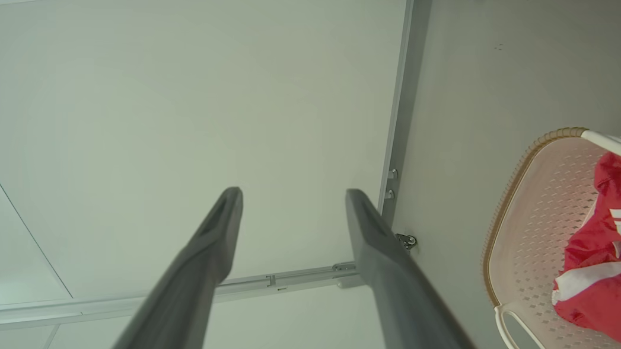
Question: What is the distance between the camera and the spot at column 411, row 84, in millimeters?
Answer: Around 875 mm.

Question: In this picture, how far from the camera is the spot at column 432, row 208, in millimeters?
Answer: Around 881 mm.

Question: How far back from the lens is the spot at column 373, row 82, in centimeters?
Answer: Around 83.2 cm.

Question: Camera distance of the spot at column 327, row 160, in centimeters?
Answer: Around 92.9 cm.

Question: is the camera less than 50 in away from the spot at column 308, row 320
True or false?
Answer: True.

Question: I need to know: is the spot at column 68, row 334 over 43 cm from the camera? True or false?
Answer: True.

